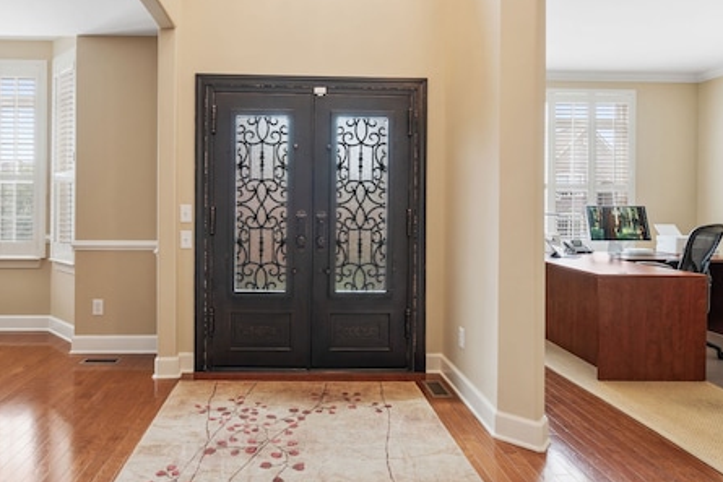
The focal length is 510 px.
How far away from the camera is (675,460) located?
2925 millimetres

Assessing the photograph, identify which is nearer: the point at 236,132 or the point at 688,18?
the point at 236,132

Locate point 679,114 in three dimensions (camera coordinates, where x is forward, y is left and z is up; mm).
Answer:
(6739, -3920, 1600)

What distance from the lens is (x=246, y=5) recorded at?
12.2 feet

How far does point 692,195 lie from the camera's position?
22.4 feet

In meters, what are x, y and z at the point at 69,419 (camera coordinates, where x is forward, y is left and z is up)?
(2.99, 1.76, -1.07)

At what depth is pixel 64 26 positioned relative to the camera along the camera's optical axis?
3795mm

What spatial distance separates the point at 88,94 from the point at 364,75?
2360mm

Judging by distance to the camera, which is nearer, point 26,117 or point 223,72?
point 223,72

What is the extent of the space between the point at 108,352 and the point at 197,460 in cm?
211

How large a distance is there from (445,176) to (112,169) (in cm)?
277

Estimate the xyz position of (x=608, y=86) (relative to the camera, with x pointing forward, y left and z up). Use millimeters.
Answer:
(6633, -3043, 1943)

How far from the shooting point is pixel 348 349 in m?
4.02

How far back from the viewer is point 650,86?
6.68 metres

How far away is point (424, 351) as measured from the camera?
4.08m

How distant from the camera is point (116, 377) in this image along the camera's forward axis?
371 centimetres

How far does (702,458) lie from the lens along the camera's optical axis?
2.95 meters

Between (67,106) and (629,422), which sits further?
(67,106)

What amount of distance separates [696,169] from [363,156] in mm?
5019

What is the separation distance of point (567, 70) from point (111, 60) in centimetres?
528

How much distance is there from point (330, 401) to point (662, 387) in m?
2.44
